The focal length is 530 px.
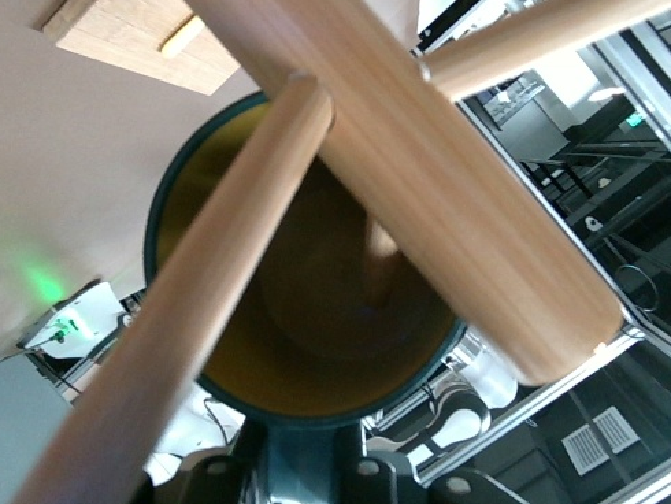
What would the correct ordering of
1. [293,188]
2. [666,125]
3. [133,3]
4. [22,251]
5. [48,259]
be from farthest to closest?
[48,259], [22,251], [666,125], [133,3], [293,188]

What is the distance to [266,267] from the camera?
17.4 centimetres

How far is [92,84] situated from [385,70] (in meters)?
0.488

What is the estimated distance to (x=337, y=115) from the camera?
89 millimetres

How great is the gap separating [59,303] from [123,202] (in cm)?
38.3

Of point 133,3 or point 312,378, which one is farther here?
point 133,3

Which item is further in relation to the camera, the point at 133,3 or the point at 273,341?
the point at 133,3

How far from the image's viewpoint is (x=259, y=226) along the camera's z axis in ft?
0.246

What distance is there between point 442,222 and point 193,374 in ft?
0.154

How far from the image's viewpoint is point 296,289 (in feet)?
0.567

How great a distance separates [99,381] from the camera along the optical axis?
6.3cm

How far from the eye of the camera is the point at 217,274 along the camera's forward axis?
7.0 centimetres

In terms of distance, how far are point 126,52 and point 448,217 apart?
0.461m

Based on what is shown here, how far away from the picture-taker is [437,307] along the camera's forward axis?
0.147m

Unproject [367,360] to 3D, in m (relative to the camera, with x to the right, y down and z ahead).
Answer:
(0.010, 0.033, 0.162)

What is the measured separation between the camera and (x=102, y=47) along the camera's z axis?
430 millimetres

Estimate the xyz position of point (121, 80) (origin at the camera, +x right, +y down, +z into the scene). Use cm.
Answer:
(-21.4, -17.2, 52.6)

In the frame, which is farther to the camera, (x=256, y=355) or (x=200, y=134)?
(x=256, y=355)

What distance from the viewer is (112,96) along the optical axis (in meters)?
0.541

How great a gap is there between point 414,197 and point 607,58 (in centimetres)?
51.4

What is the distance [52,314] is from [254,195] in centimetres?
118.6

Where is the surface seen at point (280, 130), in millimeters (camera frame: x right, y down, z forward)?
(-8, -19, 81)

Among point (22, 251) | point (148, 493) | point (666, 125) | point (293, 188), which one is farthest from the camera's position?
point (22, 251)
